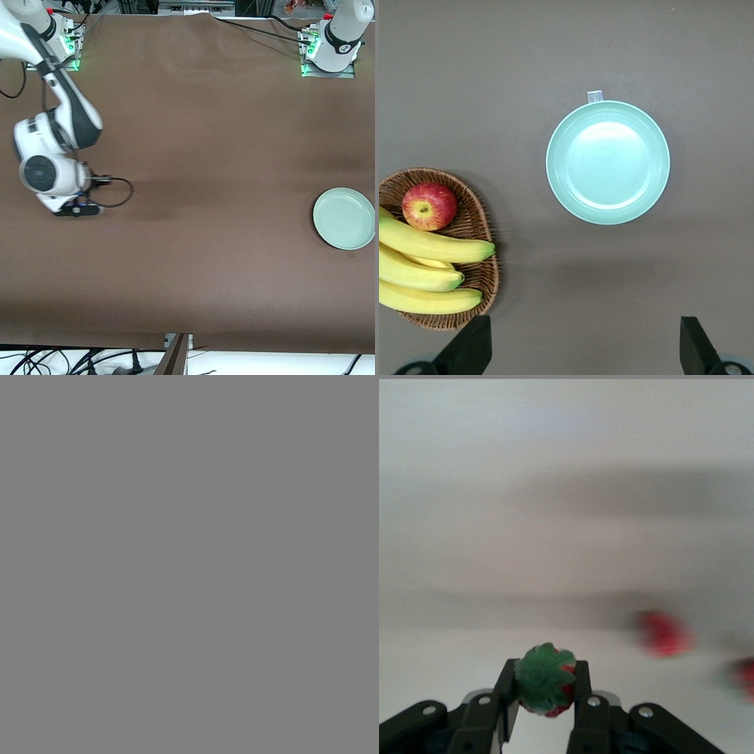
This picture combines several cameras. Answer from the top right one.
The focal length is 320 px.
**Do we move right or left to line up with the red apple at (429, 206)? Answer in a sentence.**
The side of the gripper that the red apple at (429, 206) is on is the left.

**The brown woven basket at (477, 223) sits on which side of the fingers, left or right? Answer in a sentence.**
Relative to the end effector, the brown woven basket at (477, 223) falls on the left.

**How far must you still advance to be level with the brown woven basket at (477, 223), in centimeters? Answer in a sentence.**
The approach-axis offset between the TCP and the brown woven basket at (477, 223) is 36.6 cm.

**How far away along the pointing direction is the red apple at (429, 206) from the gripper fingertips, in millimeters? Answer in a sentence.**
Counting only the direction the gripper points, the red apple at (429, 206) is ahead of the jaw tips by 317 mm.

